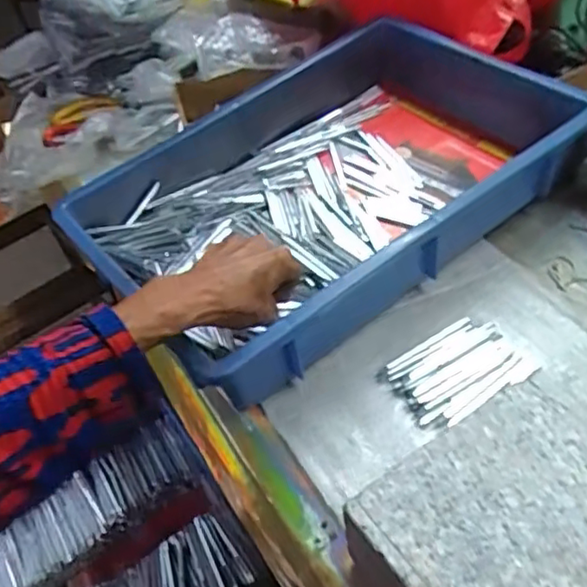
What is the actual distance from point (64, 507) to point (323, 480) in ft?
1.401

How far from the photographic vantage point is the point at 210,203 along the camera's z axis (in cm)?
64.5

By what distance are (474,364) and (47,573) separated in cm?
52.0

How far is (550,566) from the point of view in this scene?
30.4 cm

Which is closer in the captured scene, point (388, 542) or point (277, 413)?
point (388, 542)

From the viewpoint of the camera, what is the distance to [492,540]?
31.6 centimetres

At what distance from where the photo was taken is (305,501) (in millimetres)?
436

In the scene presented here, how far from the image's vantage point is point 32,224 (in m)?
1.148

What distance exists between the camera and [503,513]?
0.325 m

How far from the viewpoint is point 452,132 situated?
687mm

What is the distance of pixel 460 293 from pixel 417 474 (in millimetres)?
231

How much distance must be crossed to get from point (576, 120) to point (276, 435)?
1.236 feet

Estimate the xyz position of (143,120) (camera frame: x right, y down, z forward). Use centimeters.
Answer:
(-19.6, -22.5, 82.7)

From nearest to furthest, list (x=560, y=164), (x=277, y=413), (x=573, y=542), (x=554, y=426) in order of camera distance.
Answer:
(x=573, y=542), (x=554, y=426), (x=277, y=413), (x=560, y=164)

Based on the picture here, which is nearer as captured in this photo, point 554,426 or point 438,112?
point 554,426

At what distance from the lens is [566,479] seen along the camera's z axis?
1.091ft

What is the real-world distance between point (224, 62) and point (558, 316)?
19.26 inches

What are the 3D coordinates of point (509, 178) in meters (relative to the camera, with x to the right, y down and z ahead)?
(0.179, -0.095, 0.518)

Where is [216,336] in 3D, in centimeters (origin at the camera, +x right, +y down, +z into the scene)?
(-6.4, 3.5, 51.6)

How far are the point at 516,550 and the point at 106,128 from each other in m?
0.701

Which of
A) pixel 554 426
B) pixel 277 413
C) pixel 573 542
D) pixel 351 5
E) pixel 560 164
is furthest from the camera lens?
pixel 351 5

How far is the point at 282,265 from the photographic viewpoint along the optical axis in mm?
441

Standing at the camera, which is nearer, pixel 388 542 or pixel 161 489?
pixel 388 542
